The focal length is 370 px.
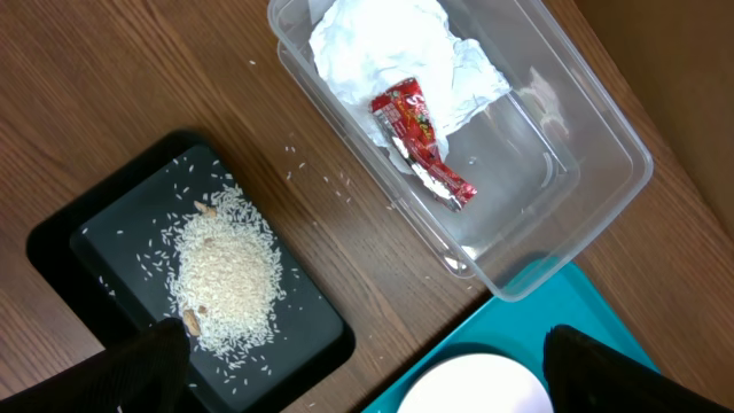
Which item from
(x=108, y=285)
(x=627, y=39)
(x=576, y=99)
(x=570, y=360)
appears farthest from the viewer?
(x=627, y=39)

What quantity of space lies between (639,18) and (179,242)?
0.53 metres

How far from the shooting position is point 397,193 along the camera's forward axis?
1.310ft

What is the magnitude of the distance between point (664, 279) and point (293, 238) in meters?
0.45

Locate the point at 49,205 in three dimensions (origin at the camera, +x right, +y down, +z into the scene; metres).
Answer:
(-0.311, -0.003, 0.359)

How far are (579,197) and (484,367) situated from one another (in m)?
0.22

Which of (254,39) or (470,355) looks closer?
(254,39)

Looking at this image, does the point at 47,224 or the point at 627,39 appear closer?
the point at 47,224

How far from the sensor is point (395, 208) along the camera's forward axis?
0.40m

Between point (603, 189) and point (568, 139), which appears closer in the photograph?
point (603, 189)

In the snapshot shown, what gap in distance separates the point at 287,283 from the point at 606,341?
1.254 ft

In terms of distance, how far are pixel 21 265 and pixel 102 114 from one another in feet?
0.55

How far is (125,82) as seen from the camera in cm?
36.3

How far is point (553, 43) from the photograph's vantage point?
0.32 metres

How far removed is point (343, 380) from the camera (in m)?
0.40

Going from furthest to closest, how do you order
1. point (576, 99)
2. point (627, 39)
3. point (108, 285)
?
point (627, 39) → point (108, 285) → point (576, 99)

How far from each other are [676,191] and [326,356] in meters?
0.46

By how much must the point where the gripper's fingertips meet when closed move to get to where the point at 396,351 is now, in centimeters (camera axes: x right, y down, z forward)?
(3.1, 12.4, 31.5)

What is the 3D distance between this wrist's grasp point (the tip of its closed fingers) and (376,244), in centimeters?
30.7

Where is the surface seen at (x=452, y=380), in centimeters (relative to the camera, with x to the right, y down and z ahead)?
(9.2, 19.0, 40.9)

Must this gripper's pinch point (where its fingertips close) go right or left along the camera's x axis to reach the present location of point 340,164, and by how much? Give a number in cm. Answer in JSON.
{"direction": "left", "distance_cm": 3.0}

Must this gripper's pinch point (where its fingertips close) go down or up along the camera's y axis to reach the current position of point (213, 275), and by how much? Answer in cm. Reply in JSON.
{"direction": "down", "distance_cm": 3.5}

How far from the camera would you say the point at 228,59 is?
37.4 centimetres

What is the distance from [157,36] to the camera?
36.5cm

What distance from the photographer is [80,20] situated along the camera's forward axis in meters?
0.36

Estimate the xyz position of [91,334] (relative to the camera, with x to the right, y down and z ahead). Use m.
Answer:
(-0.277, 0.125, 0.367)

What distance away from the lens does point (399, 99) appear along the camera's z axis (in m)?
0.36
